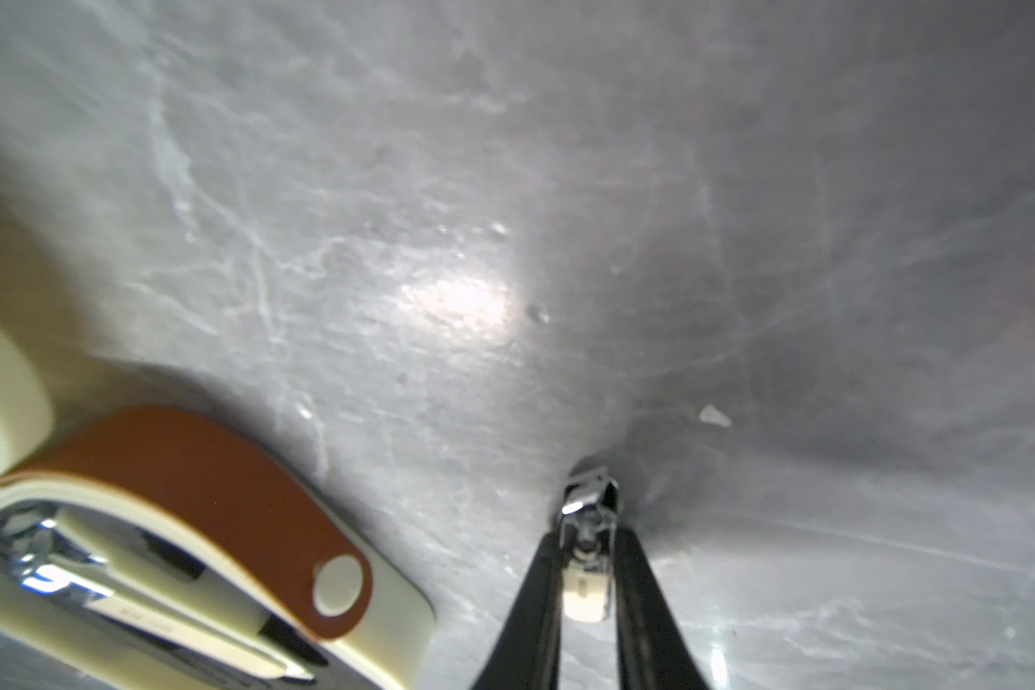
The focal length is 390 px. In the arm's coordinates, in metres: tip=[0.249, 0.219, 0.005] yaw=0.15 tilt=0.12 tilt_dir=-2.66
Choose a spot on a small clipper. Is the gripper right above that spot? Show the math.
Small clipper: pixel (584, 499)
Going straight down, the gripper lands at: (570, 558)
Error right in the image: about 0.003 m
Error up in the image: about 0.022 m
Image right, in the arm's axes = (cos(yaw), sin(yaw)) = (cos(0.15), sin(0.15)) = (0.989, 0.149)
Image up, in the arm's axes = (-sin(yaw), cos(yaw)) = (-0.149, 0.989)
Move = error right * image right + error up * image up = 0.003 * (0.989, 0.149) + 0.022 * (-0.149, 0.989) = (0.000, 0.022) m
Target = tip + move = (0.249, 0.219) + (0.000, 0.022) = (0.249, 0.241) m
Length of the move = sqrt(0.000^2 + 0.022^2) = 0.022 m
Lined up (within 0.02 m)? 0.022 >= 0.02, so no
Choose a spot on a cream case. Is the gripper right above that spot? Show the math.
Cream case: pixel (399, 615)
Going straight down, the gripper lands at: (570, 558)
Error right in the image: about -0.046 m
Error up in the image: about -0.023 m
Image right, in the arm's axes = (cos(yaw), sin(yaw)) = (cos(0.15), sin(0.15)) = (0.989, 0.149)
Image up, in the arm's axes = (-sin(yaw), cos(yaw)) = (-0.149, 0.989)
Move = error right * image right + error up * image up = -0.046 * (0.989, 0.149) + (-0.023) * (-0.149, 0.989) = (-0.042, -0.030) m
Target = tip + move = (0.249, 0.219) + (-0.042, -0.030) = (0.207, 0.189) m
Length of the move = sqrt((-0.042)^2 + (-0.030)^2) = 0.052 m
Lined up (within 0.02 m)? 0.052 >= 0.02, so no
